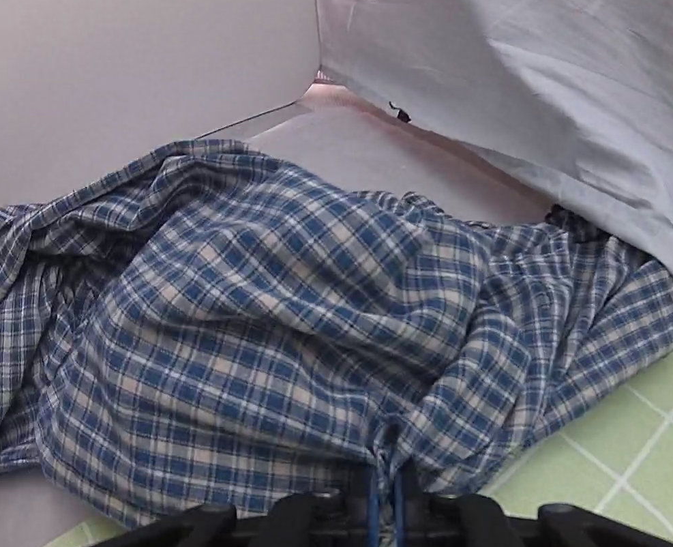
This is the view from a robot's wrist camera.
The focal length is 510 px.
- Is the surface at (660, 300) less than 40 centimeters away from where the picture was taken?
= yes
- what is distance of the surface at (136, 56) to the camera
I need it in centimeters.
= 37.1
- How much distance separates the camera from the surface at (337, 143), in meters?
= 0.285
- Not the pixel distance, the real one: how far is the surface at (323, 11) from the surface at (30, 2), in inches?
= 10.3
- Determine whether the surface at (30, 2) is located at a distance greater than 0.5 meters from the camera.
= no
